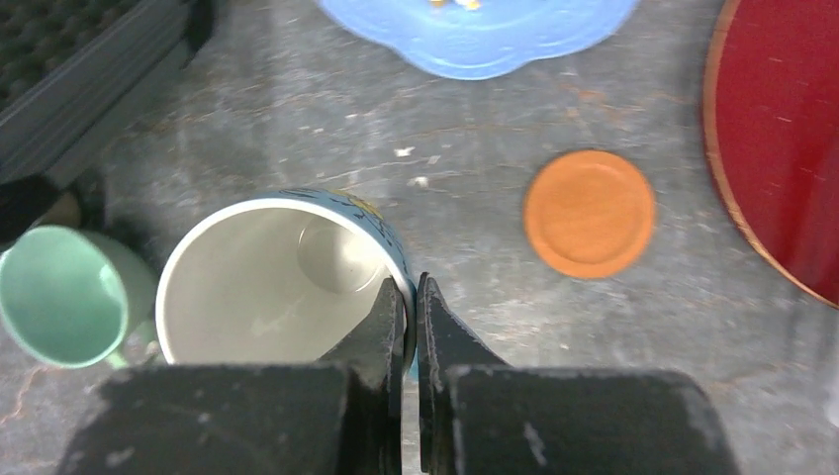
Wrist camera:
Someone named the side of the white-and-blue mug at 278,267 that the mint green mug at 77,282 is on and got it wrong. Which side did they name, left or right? Right.
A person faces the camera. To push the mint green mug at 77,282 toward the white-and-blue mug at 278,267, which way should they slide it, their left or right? Left.
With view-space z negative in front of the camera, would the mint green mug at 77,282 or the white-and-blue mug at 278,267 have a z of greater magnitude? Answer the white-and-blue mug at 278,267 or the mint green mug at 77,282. The mint green mug.
